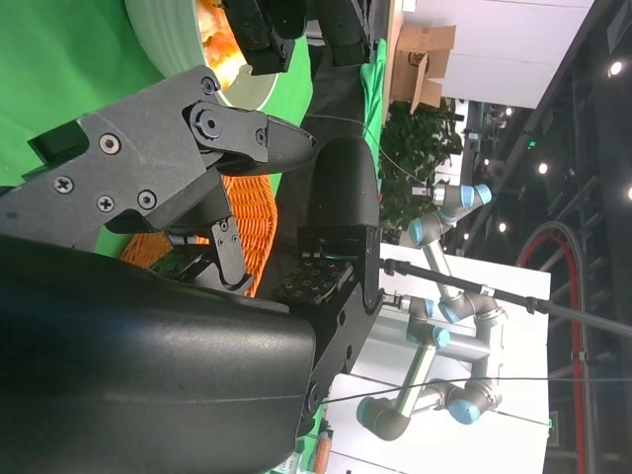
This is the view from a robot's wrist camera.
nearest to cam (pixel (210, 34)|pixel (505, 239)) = pixel (210, 34)
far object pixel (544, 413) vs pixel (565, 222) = pixel (565, 222)
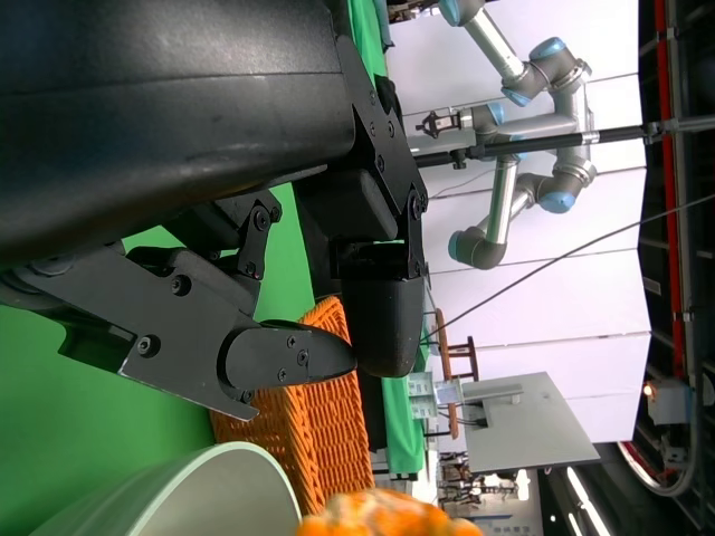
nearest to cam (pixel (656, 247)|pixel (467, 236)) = pixel (467, 236)
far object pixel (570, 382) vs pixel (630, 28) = pixel (570, 382)
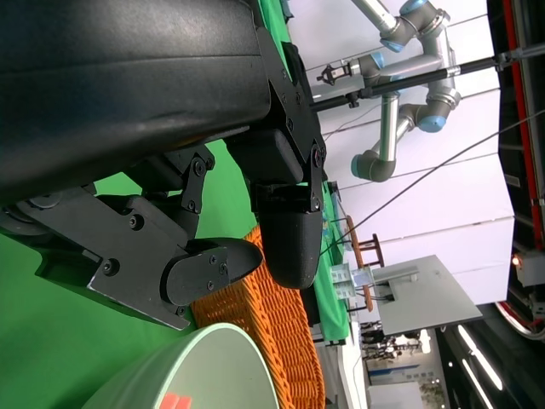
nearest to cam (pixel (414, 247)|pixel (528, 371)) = pixel (414, 247)
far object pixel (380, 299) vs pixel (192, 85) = pixel (380, 299)
